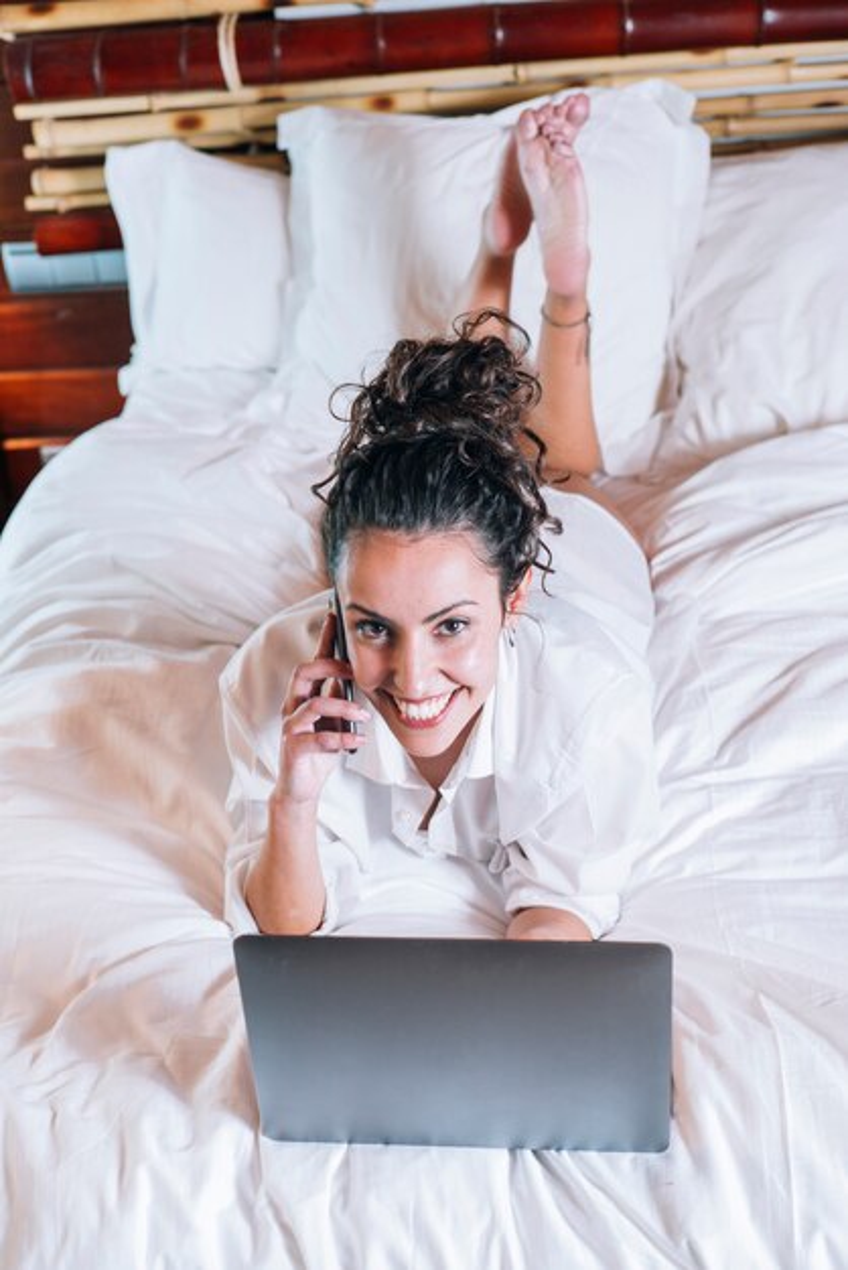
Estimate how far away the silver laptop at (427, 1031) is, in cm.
89.9
